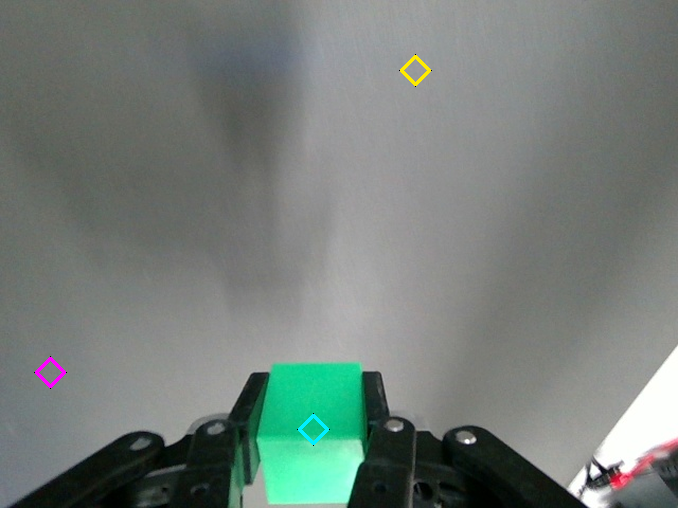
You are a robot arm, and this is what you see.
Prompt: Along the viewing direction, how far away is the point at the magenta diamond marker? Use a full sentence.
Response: Looking through the camera, the point at the magenta diamond marker is about 27.5 cm away.

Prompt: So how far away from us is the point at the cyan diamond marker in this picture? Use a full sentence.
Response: In camera coordinates, the point at the cyan diamond marker has a depth of 12.9 cm.

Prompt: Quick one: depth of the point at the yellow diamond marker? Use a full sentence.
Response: The distance from the camera to the point at the yellow diamond marker is 19.6 cm.

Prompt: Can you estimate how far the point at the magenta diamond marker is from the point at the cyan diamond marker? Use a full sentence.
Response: The point at the cyan diamond marker and the point at the magenta diamond marker are 23.9 cm apart.

